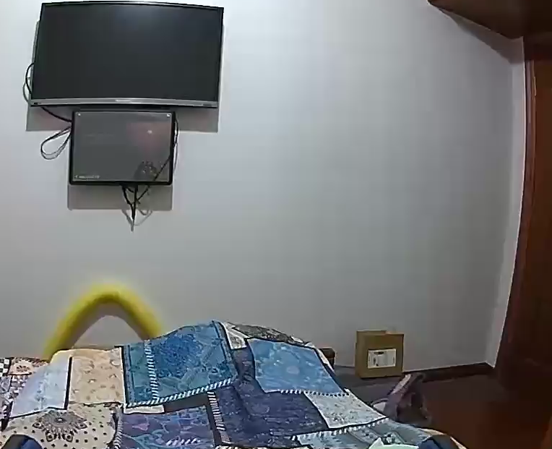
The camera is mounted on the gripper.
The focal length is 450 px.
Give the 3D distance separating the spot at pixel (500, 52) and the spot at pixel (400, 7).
About 2.3 feet

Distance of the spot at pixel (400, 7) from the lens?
About 6.5 feet

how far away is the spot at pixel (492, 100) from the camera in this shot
About 7.3 feet

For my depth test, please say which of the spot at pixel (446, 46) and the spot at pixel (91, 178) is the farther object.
The spot at pixel (446, 46)

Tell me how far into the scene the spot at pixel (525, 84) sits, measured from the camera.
About 7.2 feet

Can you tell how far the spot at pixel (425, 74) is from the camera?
About 6.7 feet

